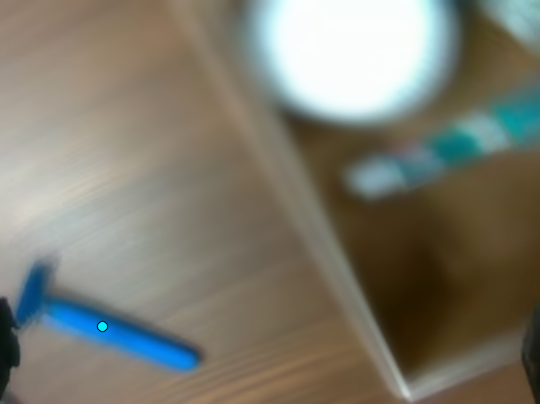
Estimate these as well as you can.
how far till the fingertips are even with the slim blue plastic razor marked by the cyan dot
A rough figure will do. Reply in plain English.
15cm forward.

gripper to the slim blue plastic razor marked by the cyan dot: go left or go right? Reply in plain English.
It's left for the slim blue plastic razor marked by the cyan dot.

